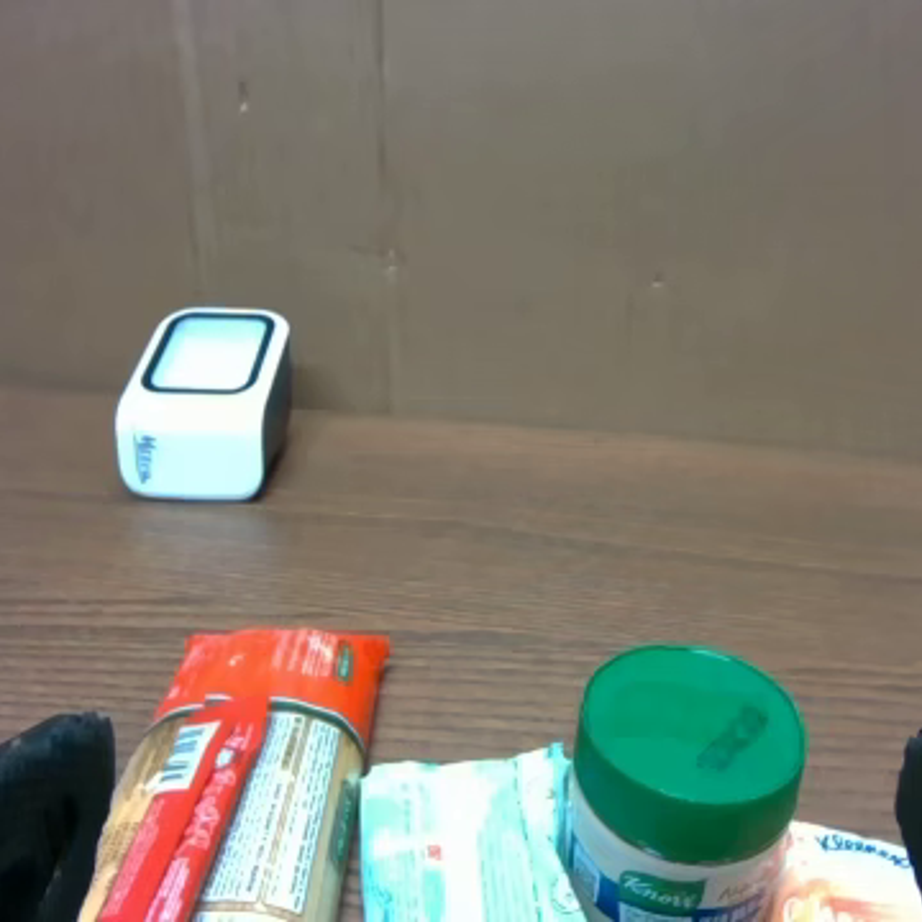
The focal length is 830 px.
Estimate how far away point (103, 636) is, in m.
0.396
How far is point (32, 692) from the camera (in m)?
0.360
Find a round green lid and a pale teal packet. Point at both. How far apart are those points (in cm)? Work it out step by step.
Round green lid: pixel (692, 741), depth ≈ 23.2 cm
Pale teal packet: pixel (457, 820), depth ≈ 27.7 cm
Gap across the image ≈ 8.0 cm
Depth gap = 27.7 − 23.2 = 4.5 cm
Distance = √(gap across the image² + depth gap²) = √(8.0² + 4.5²) = 9.2 cm
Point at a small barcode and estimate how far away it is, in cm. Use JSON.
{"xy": [195, 733], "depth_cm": 28.8}
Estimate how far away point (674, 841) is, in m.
0.222
